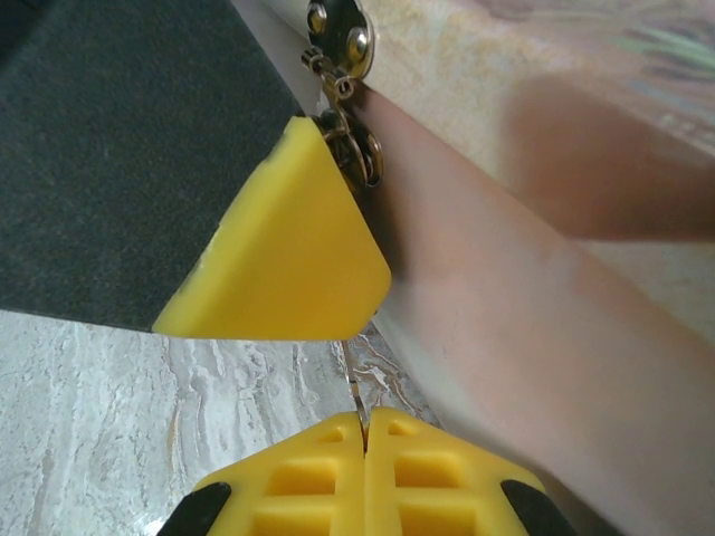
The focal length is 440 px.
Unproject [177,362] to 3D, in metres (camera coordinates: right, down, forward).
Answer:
(-0.081, 0.042, 0.194)

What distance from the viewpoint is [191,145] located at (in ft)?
0.18

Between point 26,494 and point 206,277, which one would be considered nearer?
point 206,277

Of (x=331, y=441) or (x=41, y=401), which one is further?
(x=41, y=401)

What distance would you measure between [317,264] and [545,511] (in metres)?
0.04

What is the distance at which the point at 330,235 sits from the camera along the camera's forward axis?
0.217 feet

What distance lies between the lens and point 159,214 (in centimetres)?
5.4

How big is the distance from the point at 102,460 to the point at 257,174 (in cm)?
17.3

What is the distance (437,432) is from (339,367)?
0.10m

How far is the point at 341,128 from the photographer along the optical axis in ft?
0.26

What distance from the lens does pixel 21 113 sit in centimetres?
4.9

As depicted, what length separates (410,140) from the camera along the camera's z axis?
7.0 cm

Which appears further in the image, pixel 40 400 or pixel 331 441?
pixel 40 400

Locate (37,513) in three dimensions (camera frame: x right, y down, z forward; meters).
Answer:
(-0.125, 0.095, 0.168)

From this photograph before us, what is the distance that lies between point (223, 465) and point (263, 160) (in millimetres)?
141

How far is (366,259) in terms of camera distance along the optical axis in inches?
2.93

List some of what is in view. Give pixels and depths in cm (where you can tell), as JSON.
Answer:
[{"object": "box", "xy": [537, 334]}, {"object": "small metal clasp", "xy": [339, 28], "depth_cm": 7.0}, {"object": "key", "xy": [355, 386], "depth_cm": 16.3}]

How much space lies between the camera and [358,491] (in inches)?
2.41
